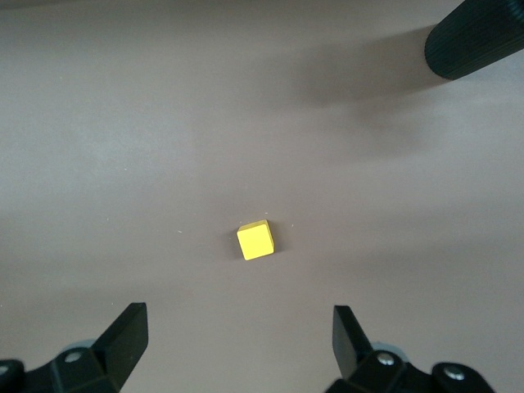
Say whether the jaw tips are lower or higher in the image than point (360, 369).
higher
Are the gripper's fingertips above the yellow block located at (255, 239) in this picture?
no
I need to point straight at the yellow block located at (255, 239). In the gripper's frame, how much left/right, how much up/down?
right by 0.1 cm and down by 4.6 cm
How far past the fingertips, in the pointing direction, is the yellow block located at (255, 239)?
~33.7 cm
